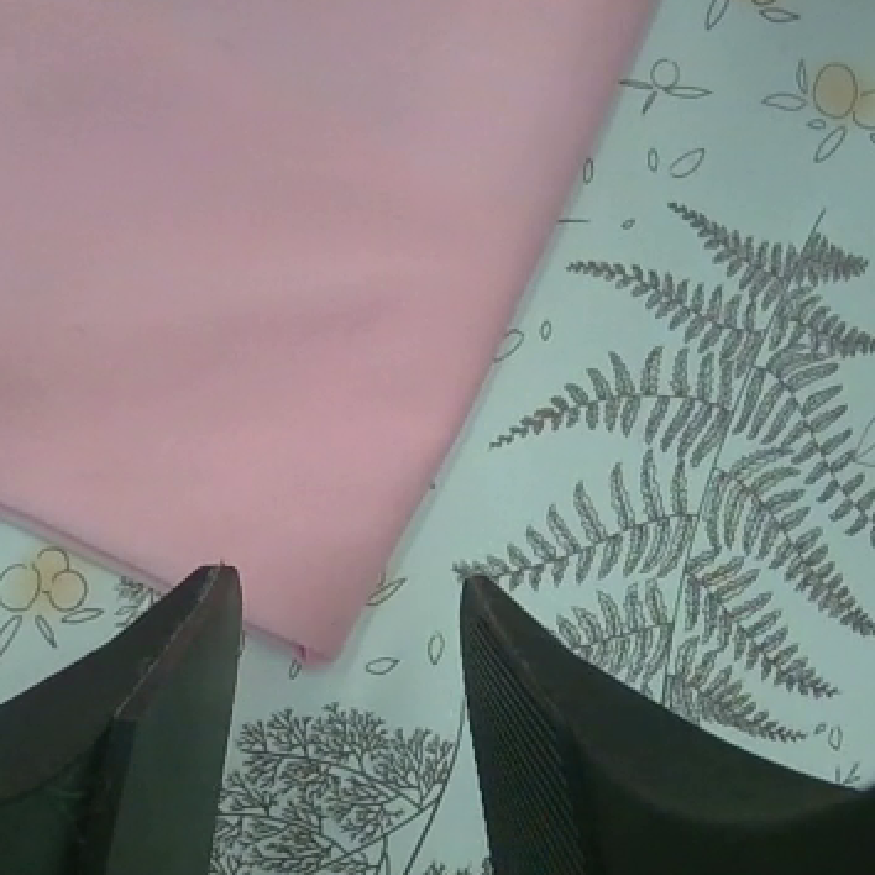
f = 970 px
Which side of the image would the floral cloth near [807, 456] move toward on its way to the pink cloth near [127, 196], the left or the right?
left

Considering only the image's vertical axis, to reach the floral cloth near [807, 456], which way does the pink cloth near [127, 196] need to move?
down

